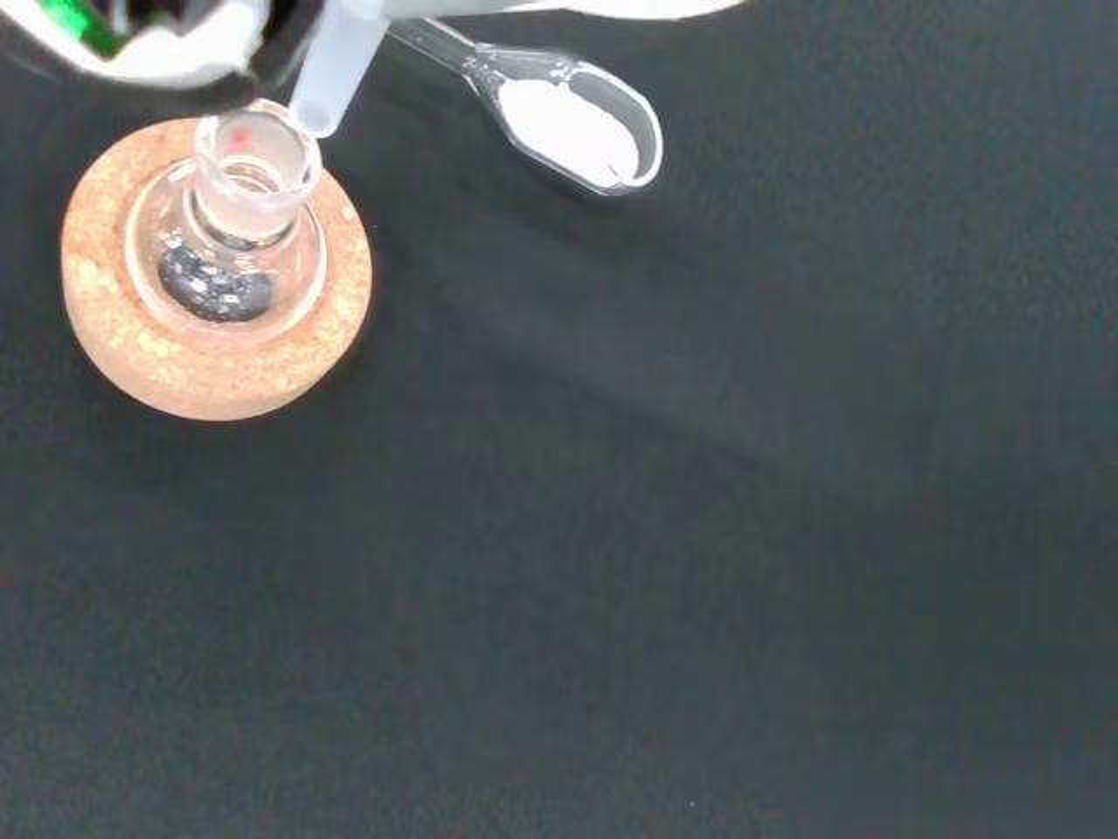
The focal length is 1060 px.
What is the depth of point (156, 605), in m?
0.291
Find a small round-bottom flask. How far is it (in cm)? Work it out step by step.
Pixel: (219, 270)
Edges: (68, 302), (364, 233)
Size in pixels = √((364 - 68)² + (302 - 233)²) = 304 px
True size ≈ 7.9 cm
Depth = focal length × true size / size in pixels = 1060 × 7.9 / 304 = 27.5 cm
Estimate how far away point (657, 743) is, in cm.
34.5
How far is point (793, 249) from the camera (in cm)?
40.4
